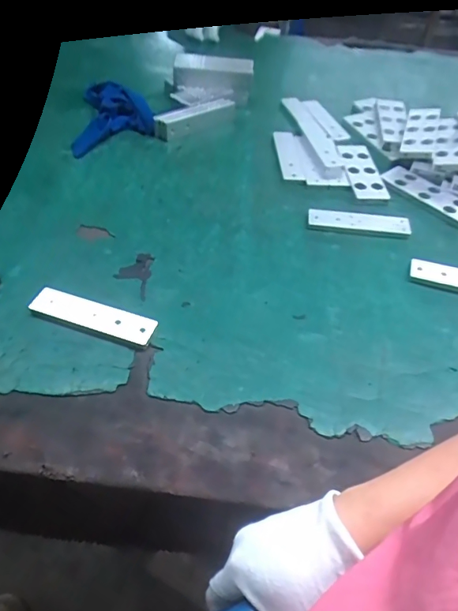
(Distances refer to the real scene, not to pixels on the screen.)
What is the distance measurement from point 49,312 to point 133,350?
11.7 centimetres

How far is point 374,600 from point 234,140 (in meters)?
0.77

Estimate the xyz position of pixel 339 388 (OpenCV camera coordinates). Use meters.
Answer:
(0.125, 0.094, 0.524)

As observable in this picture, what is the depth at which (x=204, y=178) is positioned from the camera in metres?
0.77

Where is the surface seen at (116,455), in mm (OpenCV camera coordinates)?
(-110, 147, 453)

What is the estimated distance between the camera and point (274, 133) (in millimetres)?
859

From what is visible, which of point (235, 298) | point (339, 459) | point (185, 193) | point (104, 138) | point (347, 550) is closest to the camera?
point (347, 550)

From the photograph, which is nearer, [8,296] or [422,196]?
[8,296]

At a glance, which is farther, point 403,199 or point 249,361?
point 403,199

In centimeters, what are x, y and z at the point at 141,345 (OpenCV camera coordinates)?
(-10.1, 4.6, 53.5)

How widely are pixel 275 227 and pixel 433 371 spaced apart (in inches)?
11.97

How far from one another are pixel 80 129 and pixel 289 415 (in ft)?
2.08

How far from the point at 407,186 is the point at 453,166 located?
0.08 meters

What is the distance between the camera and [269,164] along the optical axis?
32.24 inches

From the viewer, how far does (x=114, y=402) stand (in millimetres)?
492

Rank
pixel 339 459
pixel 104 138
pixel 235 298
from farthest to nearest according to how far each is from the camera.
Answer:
pixel 104 138
pixel 235 298
pixel 339 459

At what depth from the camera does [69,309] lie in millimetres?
560

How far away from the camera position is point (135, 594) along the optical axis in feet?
3.22

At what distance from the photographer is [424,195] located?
0.76 metres

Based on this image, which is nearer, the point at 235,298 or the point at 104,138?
the point at 235,298

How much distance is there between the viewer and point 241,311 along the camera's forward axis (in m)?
0.59

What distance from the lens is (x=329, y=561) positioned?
0.903ft

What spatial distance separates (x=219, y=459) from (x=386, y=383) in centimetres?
21.5
